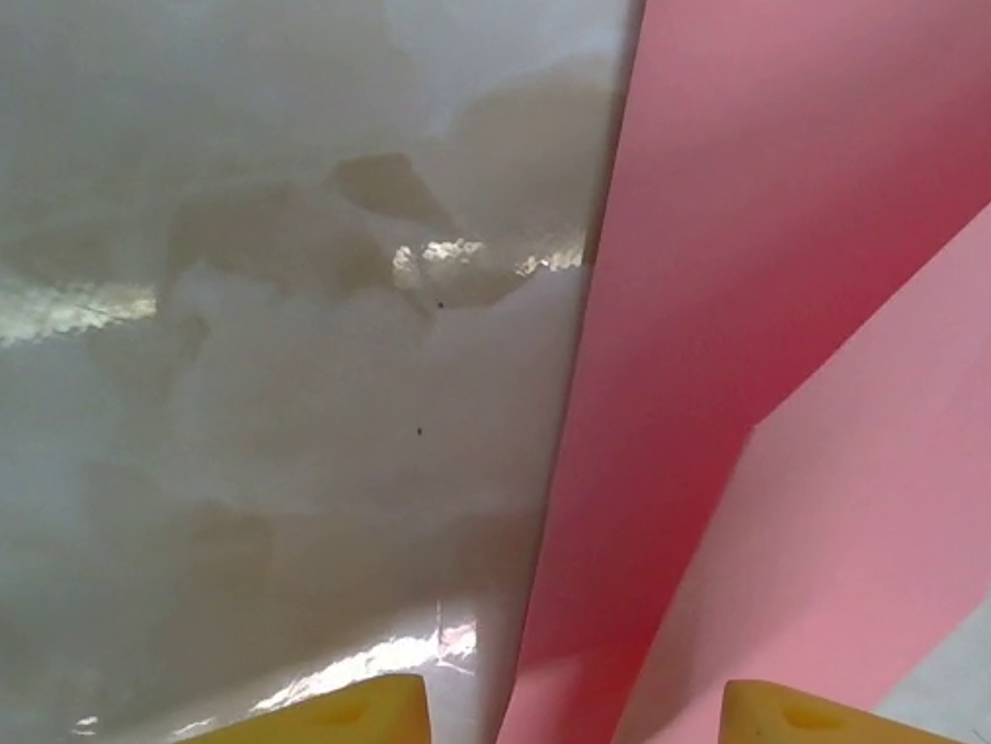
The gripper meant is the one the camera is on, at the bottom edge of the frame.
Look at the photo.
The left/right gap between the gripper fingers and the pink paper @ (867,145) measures 44 millimetres right.
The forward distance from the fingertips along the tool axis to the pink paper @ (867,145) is 55 millimetres.
